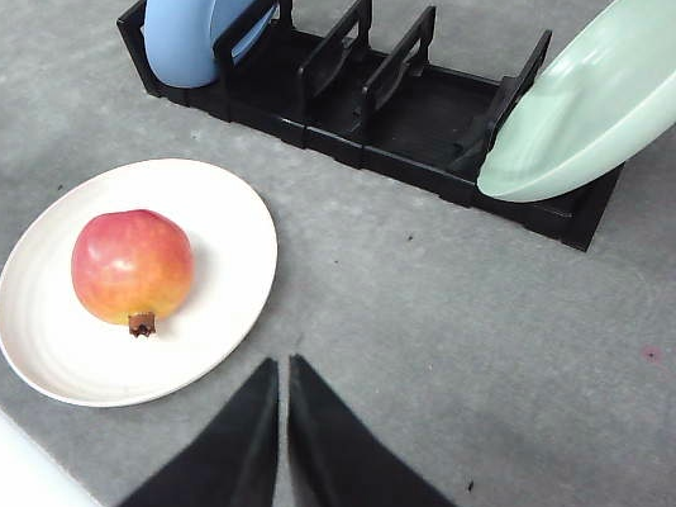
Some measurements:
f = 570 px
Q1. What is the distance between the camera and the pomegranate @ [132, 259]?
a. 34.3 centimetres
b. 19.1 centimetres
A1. a

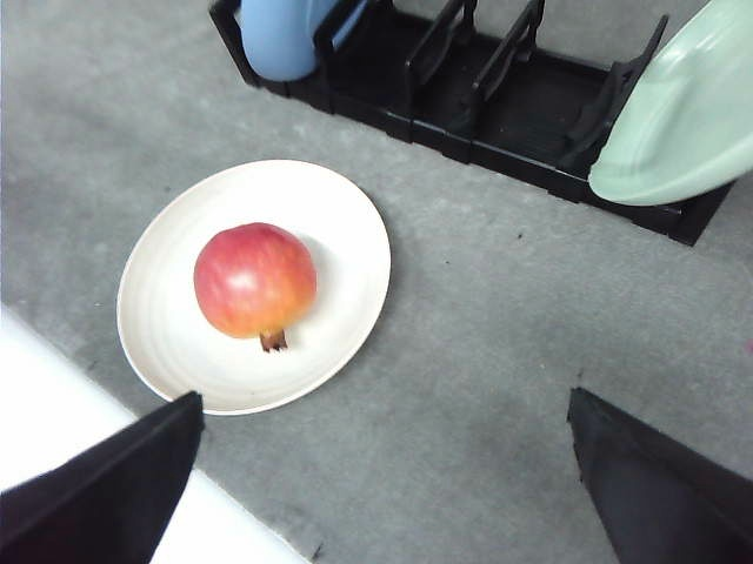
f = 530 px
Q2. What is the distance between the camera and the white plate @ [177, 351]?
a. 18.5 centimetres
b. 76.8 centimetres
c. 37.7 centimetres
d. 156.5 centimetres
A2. c

